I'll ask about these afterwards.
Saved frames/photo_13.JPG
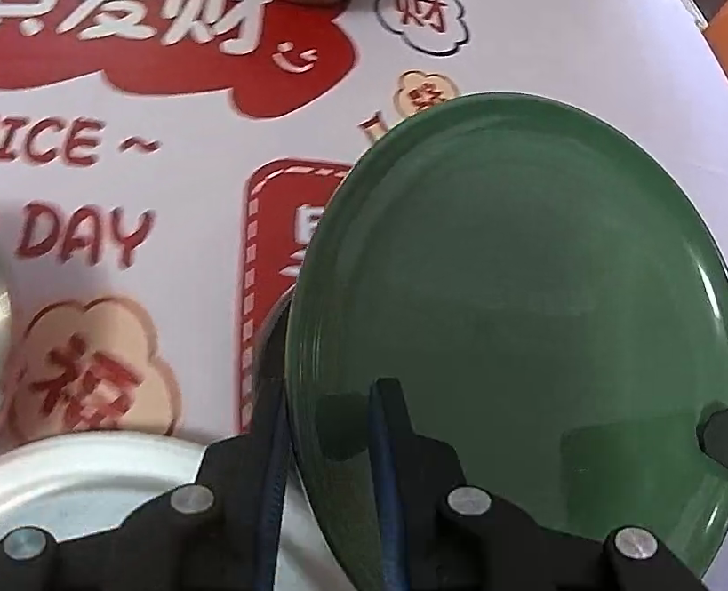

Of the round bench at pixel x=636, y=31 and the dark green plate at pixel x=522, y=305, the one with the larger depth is the round bench.
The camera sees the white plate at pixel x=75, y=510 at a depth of 194 mm.
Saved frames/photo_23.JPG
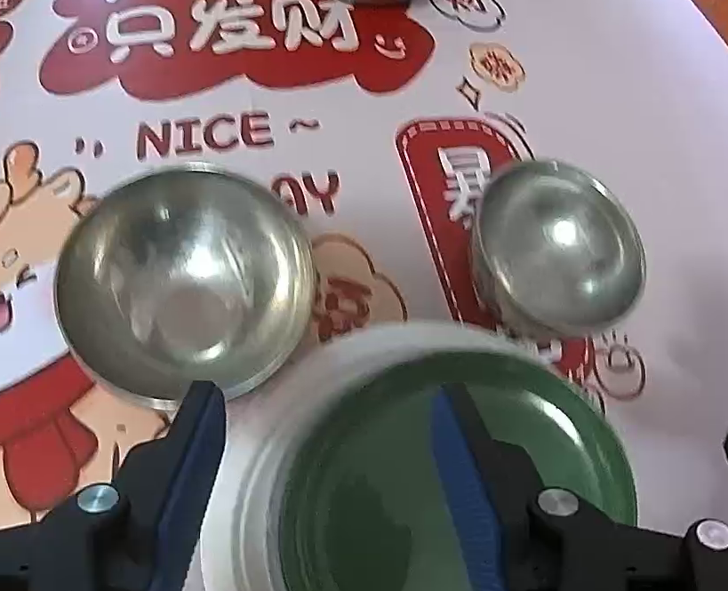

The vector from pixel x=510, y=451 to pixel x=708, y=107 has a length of 566 mm.
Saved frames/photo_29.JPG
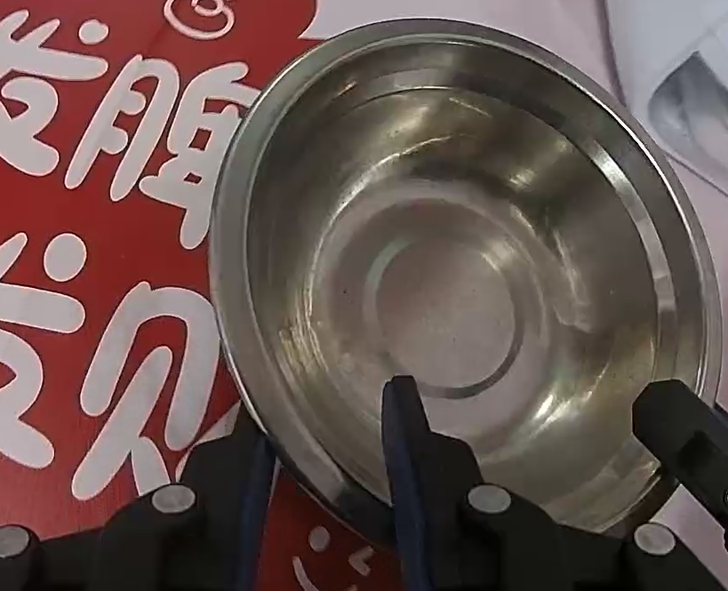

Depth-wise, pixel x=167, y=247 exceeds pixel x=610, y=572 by 106 mm.
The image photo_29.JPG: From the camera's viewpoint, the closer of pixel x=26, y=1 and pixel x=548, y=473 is pixel x=548, y=473.
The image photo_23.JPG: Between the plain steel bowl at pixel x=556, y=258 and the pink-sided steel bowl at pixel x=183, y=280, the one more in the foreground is the pink-sided steel bowl.
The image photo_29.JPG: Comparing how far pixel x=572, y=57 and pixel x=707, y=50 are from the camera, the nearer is pixel x=707, y=50.
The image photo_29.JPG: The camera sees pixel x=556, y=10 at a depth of 298 mm.
